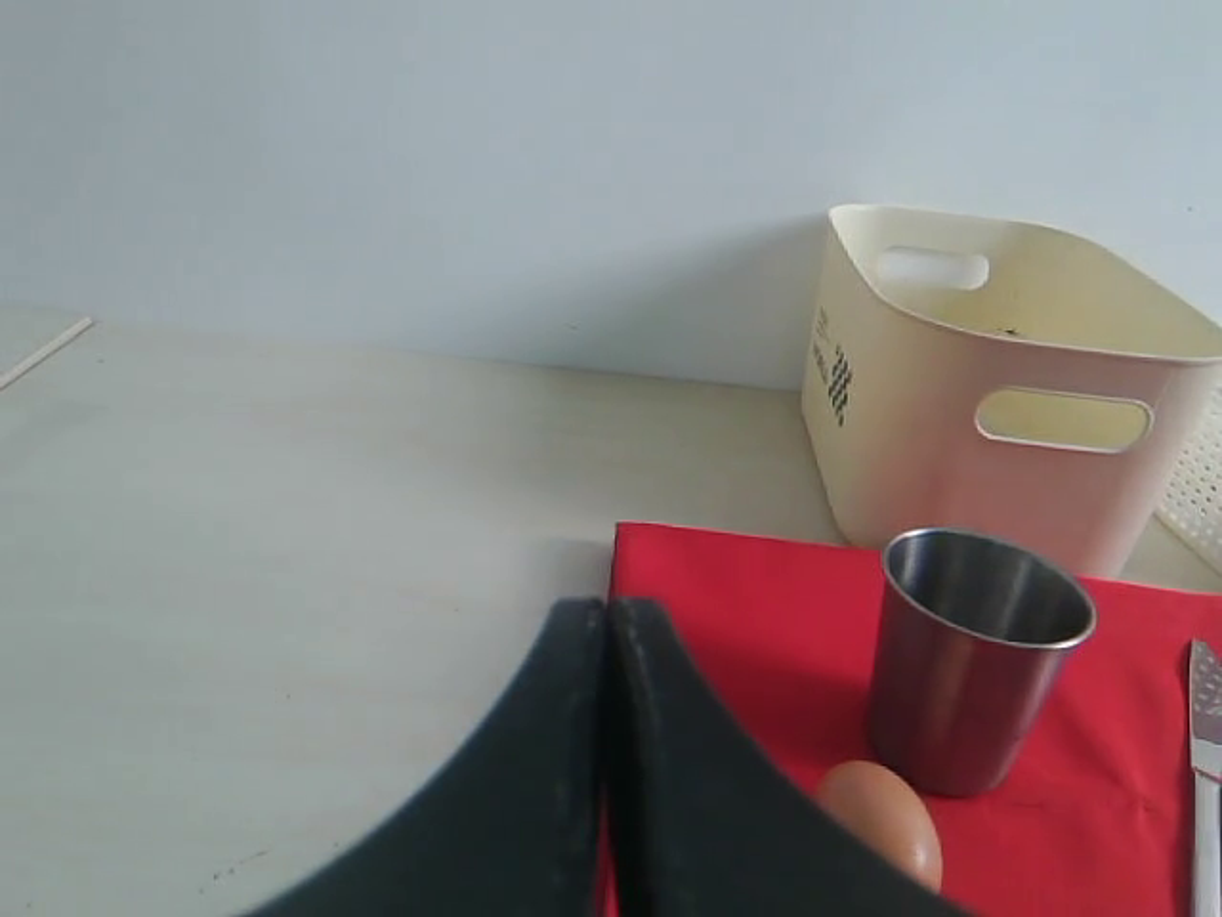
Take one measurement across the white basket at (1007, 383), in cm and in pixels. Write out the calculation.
Real size ≈ 23.8 cm
Edge pixels: (806, 366), (1198, 417)
Size in the image = sqrt((1198 - 806)^2 + (417 - 366)^2) = 395 px
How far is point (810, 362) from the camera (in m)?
0.656
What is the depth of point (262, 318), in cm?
69.8
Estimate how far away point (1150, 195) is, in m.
0.641
